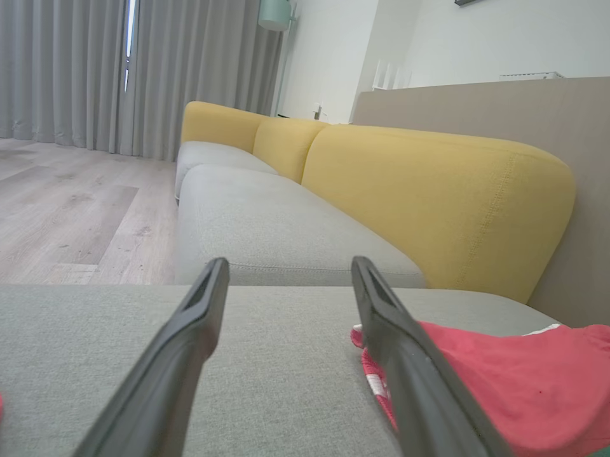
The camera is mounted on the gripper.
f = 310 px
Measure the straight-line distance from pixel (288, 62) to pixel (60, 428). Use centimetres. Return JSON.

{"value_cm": 348.0}

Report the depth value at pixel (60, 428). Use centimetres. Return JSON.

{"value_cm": 17.5}

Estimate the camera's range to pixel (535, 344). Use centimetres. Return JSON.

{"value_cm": 33.9}

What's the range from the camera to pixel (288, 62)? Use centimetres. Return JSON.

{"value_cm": 316.1}

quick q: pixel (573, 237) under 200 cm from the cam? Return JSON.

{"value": true}

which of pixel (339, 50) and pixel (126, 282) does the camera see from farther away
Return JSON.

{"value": "pixel (339, 50)"}

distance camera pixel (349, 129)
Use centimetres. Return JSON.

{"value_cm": 141.4}

